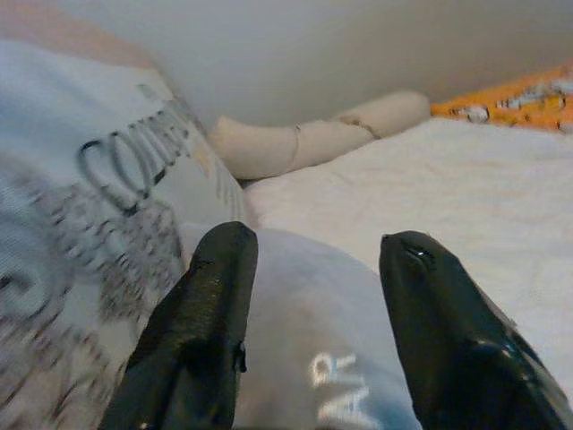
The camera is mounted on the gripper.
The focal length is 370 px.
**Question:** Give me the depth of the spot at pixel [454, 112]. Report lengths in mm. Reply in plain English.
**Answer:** The depth of the spot at pixel [454, 112] is 1092 millimetres.

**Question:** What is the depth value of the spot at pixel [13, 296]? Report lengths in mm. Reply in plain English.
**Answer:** Measured from the camera, the spot at pixel [13, 296] is 119 millimetres away.

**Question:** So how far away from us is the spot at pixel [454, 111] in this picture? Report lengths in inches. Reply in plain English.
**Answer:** In this image, the depth of the spot at pixel [454, 111] is roughly 43.1 inches.

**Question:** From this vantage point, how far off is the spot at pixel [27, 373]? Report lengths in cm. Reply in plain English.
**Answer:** The spot at pixel [27, 373] has a depth from the camera of 11.0 centimetres.

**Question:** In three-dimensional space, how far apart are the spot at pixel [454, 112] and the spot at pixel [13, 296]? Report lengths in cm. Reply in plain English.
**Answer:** The actual distance between the spot at pixel [454, 112] and the spot at pixel [13, 296] is close to 118.4 centimetres.

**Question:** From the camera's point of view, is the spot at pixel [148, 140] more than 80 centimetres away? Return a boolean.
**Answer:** False

